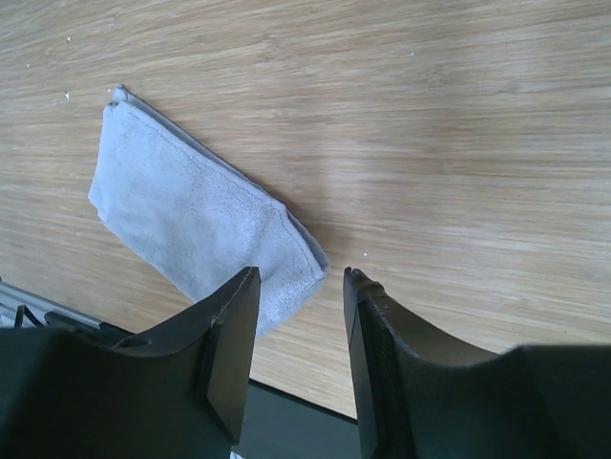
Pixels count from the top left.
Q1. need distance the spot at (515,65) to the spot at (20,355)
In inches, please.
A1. 8.1

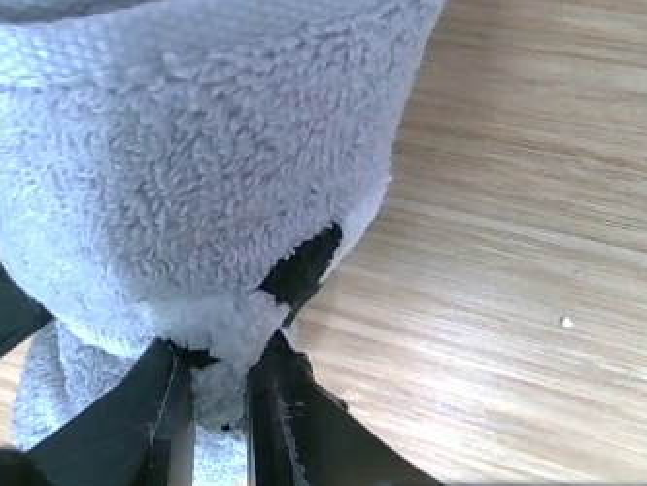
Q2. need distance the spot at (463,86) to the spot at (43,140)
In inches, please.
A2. 3.0

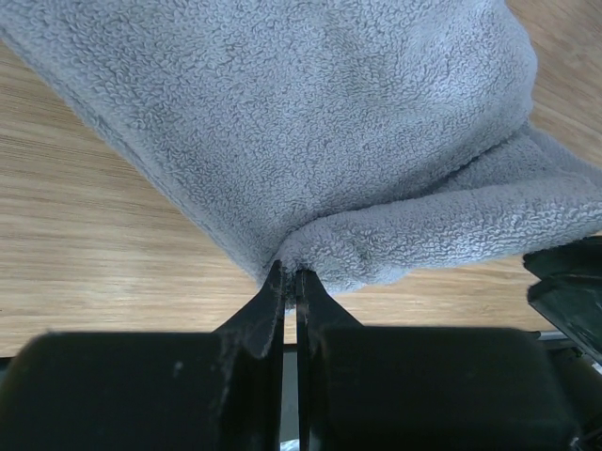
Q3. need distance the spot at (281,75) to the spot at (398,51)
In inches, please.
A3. 1.7

